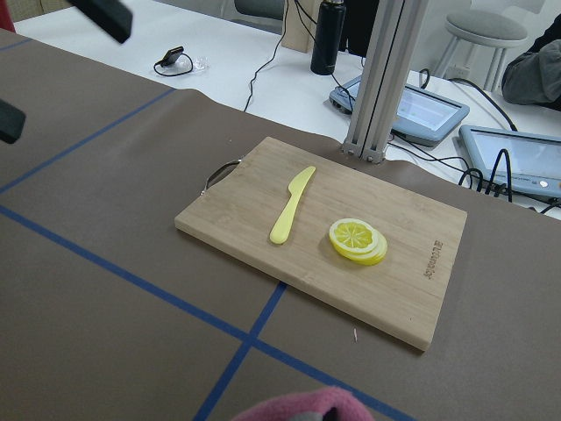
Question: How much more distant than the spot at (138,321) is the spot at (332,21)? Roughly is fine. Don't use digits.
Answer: sixty-seven centimetres

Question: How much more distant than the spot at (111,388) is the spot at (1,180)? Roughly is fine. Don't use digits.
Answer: nineteen centimetres

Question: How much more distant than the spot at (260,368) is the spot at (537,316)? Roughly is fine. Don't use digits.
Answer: eight centimetres

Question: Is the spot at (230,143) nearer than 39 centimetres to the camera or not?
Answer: no

